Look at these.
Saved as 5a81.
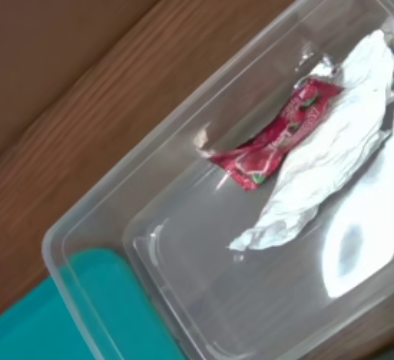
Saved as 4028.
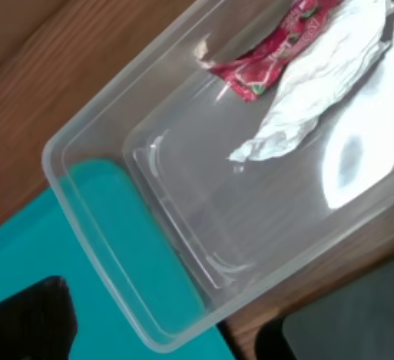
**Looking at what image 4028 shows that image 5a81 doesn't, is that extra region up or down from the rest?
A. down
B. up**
A

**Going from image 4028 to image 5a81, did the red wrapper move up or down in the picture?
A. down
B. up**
A

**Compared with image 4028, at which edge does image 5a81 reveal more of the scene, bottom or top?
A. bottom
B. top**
B

